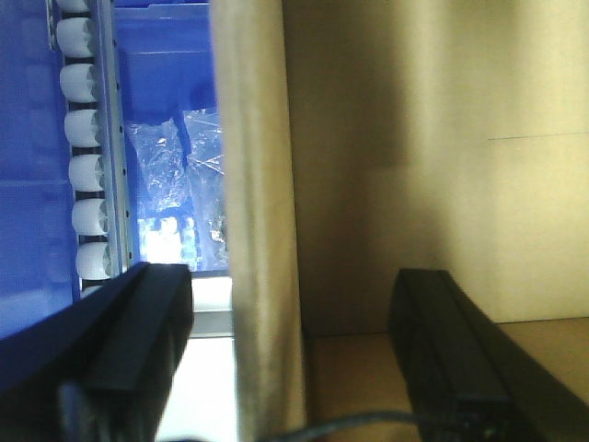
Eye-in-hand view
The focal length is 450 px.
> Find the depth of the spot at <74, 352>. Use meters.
0.073 m
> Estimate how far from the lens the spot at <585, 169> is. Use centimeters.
28.0 cm
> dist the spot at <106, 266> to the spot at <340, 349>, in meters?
0.206 m
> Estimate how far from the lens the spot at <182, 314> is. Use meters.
0.103 m
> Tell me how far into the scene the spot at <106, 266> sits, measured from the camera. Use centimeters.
36.7 cm
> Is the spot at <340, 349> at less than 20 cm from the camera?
nope
